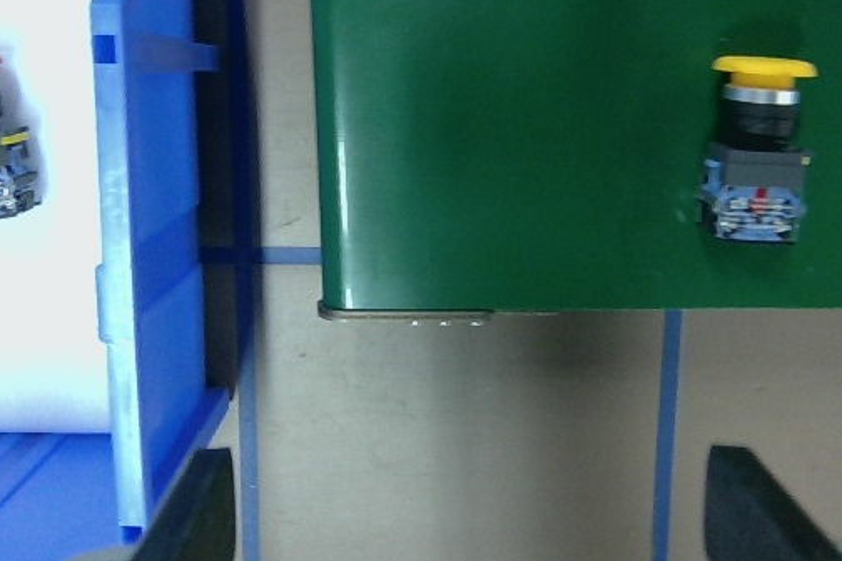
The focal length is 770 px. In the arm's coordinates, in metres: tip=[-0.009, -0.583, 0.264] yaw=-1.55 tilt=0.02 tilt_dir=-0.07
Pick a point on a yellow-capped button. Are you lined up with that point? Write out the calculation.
Yellow-capped button: pixel (752, 72)
Going straight down, the gripper lands at: (446, 267)
Offset right in the image: about 0.131 m
Offset up in the image: about 0.086 m
Image right, in the arm's axes = (cos(yaw), sin(yaw)) = (cos(-1.55), sin(-1.55)) = (0.021, -1.000)
Image up, in the arm's axes = (-sin(yaw), cos(yaw)) = (1.000, 0.021)
Move = offset right * image right + offset up * image up = 0.131 * (0.021, -1.000) + 0.086 * (1.000, 0.021) = (0.089, -0.129) m
New position = tip + move = (-0.009, -0.583) + (0.089, -0.129) = (0.080, -0.712) m
Length of the move = sqrt(0.089^2 + (-0.129)^2) = 0.157 m
Lined up (within 0.02 m)? 0.157 >= 0.02, so no
